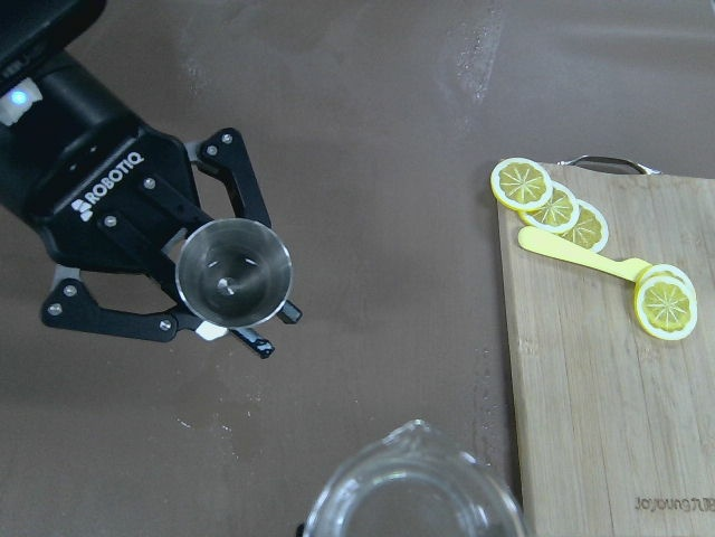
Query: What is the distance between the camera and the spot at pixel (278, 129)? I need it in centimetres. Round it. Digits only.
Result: 50
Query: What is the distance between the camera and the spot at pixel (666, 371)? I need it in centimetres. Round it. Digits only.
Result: 44
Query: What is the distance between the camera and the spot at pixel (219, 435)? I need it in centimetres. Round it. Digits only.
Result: 39
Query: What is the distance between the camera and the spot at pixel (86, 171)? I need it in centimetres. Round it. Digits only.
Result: 24
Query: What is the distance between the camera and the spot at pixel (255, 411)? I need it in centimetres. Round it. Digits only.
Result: 40
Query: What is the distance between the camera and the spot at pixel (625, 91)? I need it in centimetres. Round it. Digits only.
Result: 58
